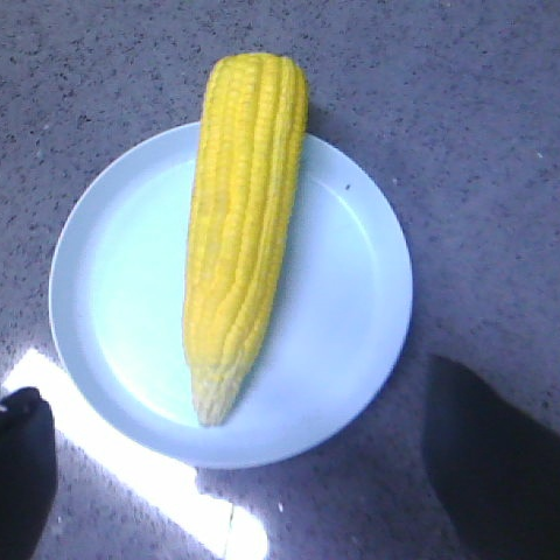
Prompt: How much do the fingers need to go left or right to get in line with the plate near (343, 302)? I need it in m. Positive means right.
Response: 0.054

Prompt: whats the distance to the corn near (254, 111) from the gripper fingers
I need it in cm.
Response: 18.7

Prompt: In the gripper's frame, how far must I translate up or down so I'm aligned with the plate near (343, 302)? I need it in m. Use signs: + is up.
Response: -0.052

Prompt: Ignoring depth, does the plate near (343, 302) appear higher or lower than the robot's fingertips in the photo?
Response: higher

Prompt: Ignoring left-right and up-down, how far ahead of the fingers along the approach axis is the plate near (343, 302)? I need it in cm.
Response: 17.8

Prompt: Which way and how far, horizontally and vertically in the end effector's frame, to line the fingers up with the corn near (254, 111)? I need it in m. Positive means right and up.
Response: [0.006, 0.044]

